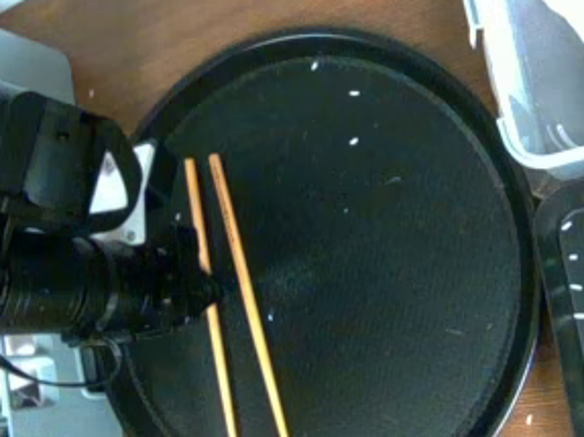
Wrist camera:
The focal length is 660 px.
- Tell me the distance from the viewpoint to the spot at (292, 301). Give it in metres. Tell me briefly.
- Maybe 0.48 metres.
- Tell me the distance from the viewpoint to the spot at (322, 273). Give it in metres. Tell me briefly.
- Maybe 0.47 metres.
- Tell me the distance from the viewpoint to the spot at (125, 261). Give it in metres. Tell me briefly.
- Maybe 0.39 metres.
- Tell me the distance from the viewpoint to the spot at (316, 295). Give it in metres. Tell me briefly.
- Maybe 0.47 metres.
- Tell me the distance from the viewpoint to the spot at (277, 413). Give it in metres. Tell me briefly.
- Maybe 0.47 metres.
